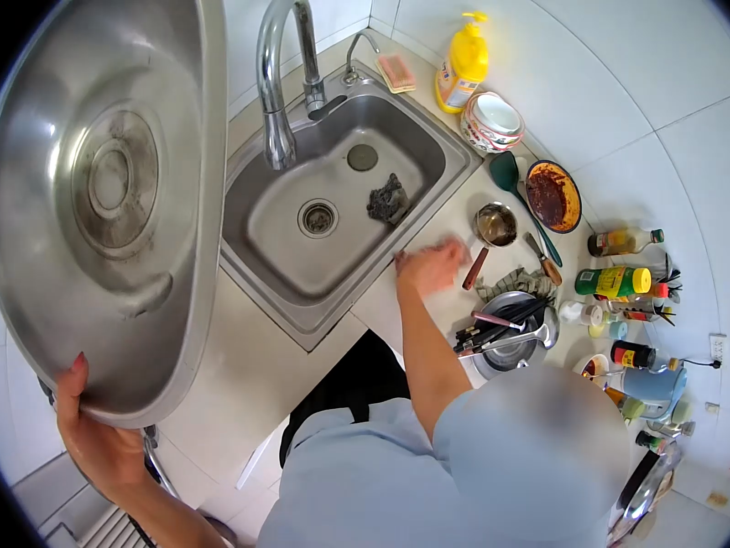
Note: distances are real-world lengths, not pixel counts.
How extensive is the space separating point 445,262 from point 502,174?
0.843 feet

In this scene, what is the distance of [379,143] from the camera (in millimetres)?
746

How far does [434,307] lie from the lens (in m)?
0.553

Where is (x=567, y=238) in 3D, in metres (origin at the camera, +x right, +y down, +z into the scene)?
(0.528, -0.096, 0.591)

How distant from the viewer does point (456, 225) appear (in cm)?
57.3

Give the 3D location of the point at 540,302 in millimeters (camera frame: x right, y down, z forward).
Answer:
(386, 61, 530)

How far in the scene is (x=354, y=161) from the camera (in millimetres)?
748

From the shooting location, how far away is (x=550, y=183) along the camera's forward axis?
570 mm

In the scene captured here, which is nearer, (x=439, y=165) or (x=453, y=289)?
(x=453, y=289)

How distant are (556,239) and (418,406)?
1.835ft

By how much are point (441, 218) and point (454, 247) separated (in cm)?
7.8

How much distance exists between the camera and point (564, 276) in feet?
1.911

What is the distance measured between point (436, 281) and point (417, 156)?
0.357 m

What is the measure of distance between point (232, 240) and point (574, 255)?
2.943 ft

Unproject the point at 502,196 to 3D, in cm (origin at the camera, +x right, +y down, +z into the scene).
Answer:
(32.0, -18.5, 58.3)

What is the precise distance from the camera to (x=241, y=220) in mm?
728

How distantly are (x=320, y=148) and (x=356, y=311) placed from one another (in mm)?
485

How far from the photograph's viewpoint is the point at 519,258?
1.945ft

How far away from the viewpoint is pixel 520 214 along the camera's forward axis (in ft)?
1.921
